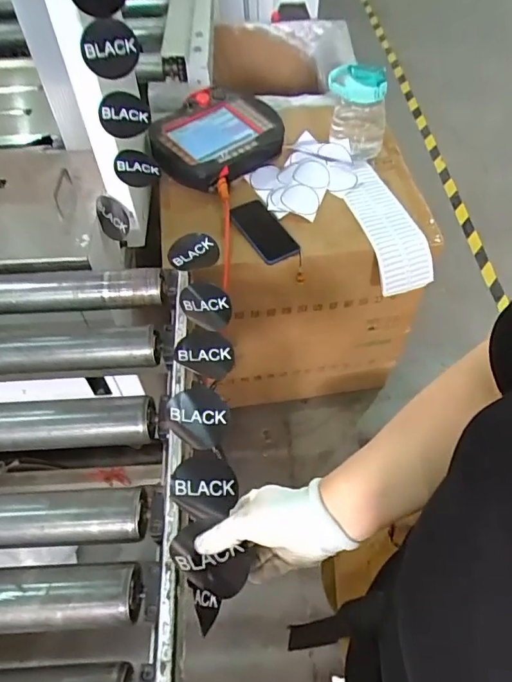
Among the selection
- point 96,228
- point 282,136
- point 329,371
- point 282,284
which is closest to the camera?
point 96,228

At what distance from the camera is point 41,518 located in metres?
0.515

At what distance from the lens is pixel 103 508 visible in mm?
521

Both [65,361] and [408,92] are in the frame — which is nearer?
[65,361]

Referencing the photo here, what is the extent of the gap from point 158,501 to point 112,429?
0.353 ft

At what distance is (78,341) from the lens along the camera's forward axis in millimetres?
650

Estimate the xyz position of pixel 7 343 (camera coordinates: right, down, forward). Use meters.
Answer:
(-0.334, 0.003, 0.649)

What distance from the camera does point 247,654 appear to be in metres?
1.031

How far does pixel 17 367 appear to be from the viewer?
2.110 ft

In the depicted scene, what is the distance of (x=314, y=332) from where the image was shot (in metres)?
1.108

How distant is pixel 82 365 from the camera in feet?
2.134

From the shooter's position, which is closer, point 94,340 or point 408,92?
point 94,340

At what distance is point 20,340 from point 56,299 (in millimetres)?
83

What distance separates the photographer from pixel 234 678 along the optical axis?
3.316ft

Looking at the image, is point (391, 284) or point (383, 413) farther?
point (383, 413)

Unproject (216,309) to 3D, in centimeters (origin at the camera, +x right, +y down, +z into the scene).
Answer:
(-5.8, -4.6, 70.5)

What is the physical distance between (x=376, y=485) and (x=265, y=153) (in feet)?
2.822

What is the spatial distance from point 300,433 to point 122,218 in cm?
74.5

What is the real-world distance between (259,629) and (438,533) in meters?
1.036

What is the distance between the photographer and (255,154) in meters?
1.036

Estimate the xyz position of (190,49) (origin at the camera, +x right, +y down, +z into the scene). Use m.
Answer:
(-0.155, -0.692, 1.145)

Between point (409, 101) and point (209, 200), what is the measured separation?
1930 mm

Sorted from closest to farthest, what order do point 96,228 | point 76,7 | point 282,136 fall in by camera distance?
point 76,7 < point 96,228 < point 282,136
